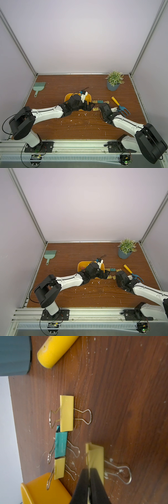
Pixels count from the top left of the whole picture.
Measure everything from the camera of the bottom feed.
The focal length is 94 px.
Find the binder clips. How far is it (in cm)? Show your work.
Pixel: (66, 413)
Opposite edges: (69, 431), (71, 396)
Span in the image = √((71 - 69)² + (431 - 396)²) = 35 px
True span ≈ 5.1 cm
Distance from the camera = focal length × true span / span in the image = 94 × 5.1 / 35 = 13.7 cm
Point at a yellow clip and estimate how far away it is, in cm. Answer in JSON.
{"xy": [96, 456], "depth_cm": 12.1}
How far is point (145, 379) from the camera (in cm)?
8.1
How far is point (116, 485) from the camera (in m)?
0.12
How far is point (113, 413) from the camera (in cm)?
10.6
